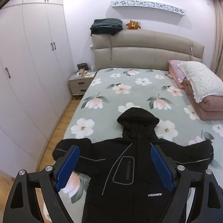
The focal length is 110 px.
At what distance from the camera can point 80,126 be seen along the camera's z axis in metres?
0.803

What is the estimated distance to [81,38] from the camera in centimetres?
156.8

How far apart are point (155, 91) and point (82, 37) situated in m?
1.598

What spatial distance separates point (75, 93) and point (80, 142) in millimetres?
1492

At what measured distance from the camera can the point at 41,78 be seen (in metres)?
1.191

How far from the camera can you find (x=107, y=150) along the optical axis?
24.47 inches

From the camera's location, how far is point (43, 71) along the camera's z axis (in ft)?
3.935

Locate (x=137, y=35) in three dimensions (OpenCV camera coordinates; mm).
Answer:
(365, -1138, 1248)

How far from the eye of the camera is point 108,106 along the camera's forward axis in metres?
0.953

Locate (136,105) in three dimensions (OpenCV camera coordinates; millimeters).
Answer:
(222, -55, 930)

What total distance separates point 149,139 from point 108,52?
1.429 metres

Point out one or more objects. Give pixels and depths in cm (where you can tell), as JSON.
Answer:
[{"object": "black hooded jacket", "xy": [135, 164], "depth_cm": 53.6}, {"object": "white pillow", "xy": [204, 82], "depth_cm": 69.6}, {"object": "folded pink quilt", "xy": [212, 106]}, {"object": "nightstand", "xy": [80, 84], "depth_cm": 177.1}, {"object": "bed", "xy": [135, 89], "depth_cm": 112.5}]

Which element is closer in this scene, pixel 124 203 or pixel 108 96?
pixel 124 203

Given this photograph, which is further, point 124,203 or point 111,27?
point 111,27

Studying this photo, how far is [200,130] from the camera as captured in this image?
64.7 cm

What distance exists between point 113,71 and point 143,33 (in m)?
0.783

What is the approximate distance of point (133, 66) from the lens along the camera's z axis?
1.541 m

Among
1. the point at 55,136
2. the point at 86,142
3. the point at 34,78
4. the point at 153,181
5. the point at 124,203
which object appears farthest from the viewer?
the point at 55,136
